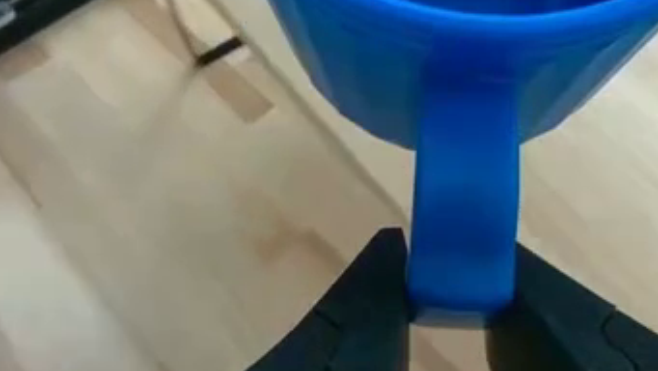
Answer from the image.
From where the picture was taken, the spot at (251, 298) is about 39.3 centimeters away.
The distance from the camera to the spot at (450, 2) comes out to 15.6 centimeters.
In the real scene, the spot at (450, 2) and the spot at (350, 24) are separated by 8.6 centimeters, point to point.
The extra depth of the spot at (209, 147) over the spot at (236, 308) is 6.4 centimeters.
